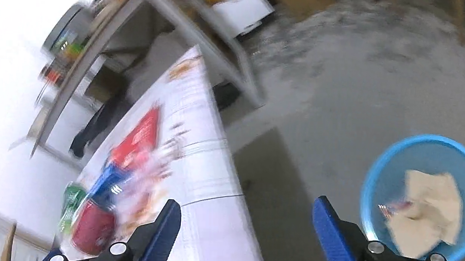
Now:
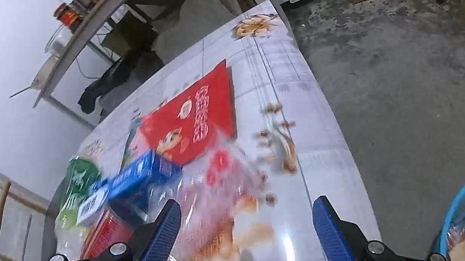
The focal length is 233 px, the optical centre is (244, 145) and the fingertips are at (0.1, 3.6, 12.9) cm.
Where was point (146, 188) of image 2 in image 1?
[109, 187]
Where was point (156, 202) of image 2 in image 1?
[117, 196]
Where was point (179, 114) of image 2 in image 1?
[133, 142]
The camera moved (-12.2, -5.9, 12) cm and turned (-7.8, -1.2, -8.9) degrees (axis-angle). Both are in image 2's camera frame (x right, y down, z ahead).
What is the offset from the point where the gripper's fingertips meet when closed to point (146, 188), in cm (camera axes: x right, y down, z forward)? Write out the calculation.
Same point in image 1: (109, 187)
Lens distortion: large, but it has little effect on this depth
Corrected for the turn = (109, 187) rotated by (7.8, 1.2, 8.9) degrees = (114, 134)
Disparity in y = 134 - 188 = -54 px
Pixels from centre = 134 - 145 = -11 px
Depth = (focal length · move down - pixels from centre · move ahead) / disparity = (233 · (-5.9) - (-11) · 12) / (-54) = (-1374.7 - (-132)) / (-54) = -1242.7 / (-54) = 23.0 cm
Right of the camera ≈ -10.5 cm
Down from the camera ≈ 4.6 cm
Offset = (right, down, depth) - fingertips = (-10.5, 4.6, 23.0) - (0.1, 3.6, 12.9) = (-10.6, 1.0, 10.1) cm
If I closed now, would that point be between the fingertips? no
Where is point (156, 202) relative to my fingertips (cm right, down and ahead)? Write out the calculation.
Same point in image 1: (117, 196)
Lens distortion: large, but it has little effect on this depth
Corrected for the turn = (117, 196) rotated by (7.8, 1.2, 8.9) degrees = (121, 144)
Disparity in y = 144 - 202 = -58 px
Pixels from centre = 144 - 145 = -1 px
Depth = (focal length · move down - pixels from centre · move ahead) / disparity = (233 · (-5.9) - (-1) · 12) / (-58) = (-1374.7 - (-12)) / (-58) = -1362.7 / (-58) = 23.5 cm
Right of the camera ≈ -9.5 cm
Down from the camera ≈ 6.2 cm
Offset = (right, down, depth) - fingertips = (-9.5, 6.2, 23.5) - (0.1, 3.6, 12.9) = (-9.6, 2.6, 10.6) cm
If I closed now, would that point be between the fingertips? no
